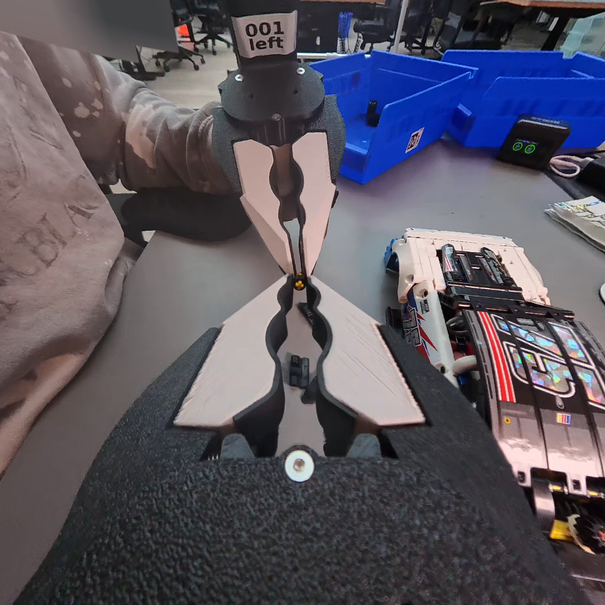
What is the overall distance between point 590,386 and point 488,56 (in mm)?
702

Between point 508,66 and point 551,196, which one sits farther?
point 508,66

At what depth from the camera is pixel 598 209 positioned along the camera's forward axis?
0.338 m

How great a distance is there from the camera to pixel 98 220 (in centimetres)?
25.0

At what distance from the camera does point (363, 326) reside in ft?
0.315

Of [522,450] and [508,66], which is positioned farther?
[508,66]

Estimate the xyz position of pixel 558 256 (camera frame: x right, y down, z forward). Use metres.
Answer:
(0.298, -0.053, 0.295)

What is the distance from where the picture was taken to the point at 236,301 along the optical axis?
25.1 centimetres

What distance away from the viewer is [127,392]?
0.195 m

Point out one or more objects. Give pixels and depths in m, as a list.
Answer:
- booklet (579, 219): 0.317 m

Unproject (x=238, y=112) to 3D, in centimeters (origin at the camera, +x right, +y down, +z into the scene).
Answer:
(-4.3, -12.7, 17.0)

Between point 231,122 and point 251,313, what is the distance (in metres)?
0.150

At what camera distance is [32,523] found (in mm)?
148

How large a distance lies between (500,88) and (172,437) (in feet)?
1.971

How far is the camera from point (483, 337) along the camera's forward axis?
14.8 centimetres

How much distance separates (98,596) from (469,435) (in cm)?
7.5

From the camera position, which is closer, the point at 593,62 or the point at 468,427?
the point at 468,427

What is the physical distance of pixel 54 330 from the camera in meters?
0.184
